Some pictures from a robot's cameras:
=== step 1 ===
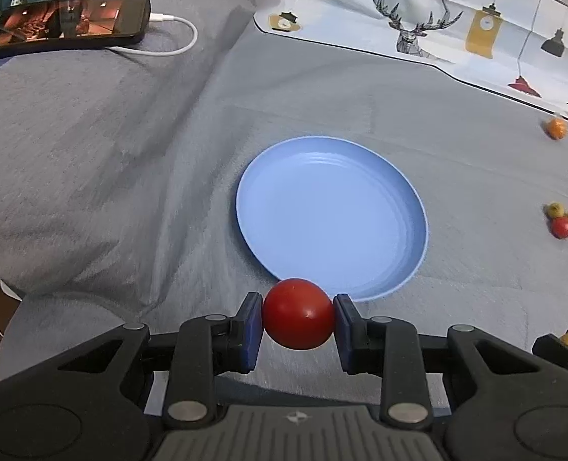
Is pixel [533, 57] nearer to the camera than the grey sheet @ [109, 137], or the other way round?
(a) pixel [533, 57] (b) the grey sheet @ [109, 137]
(b) the grey sheet @ [109, 137]
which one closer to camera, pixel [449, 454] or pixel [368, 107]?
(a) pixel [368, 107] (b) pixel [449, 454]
(b) pixel [449, 454]
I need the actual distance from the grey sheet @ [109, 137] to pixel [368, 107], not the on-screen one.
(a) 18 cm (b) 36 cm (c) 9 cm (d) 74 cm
(b) 36 cm
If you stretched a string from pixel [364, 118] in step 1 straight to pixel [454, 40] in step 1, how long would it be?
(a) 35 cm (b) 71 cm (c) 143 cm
(a) 35 cm
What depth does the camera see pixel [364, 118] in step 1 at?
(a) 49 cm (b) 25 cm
(a) 49 cm
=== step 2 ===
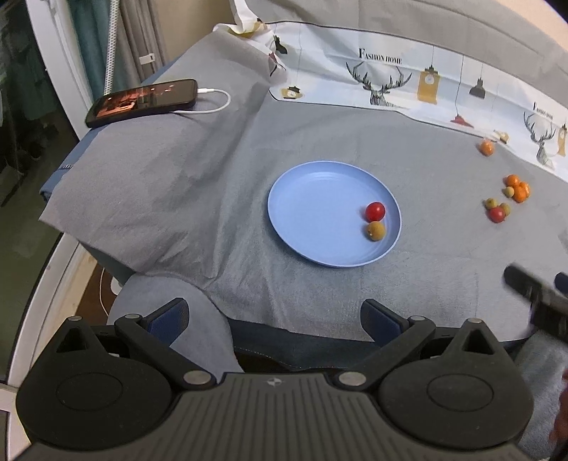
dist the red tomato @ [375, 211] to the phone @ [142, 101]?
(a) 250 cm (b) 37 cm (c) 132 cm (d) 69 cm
(b) 37 cm
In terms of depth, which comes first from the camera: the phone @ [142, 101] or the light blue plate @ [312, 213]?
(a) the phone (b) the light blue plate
(a) the phone
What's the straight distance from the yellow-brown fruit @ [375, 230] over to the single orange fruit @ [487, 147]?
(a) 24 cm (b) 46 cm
(b) 46 cm
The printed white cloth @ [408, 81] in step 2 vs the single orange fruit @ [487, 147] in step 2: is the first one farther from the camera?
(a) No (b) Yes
(b) Yes
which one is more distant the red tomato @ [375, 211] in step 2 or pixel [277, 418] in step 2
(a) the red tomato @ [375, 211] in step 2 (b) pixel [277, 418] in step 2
(a) the red tomato @ [375, 211] in step 2
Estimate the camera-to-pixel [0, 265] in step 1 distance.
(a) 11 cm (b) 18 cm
(b) 18 cm
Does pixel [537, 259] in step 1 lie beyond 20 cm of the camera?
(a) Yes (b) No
(a) Yes
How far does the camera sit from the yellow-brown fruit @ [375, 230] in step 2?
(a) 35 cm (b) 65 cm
(a) 35 cm
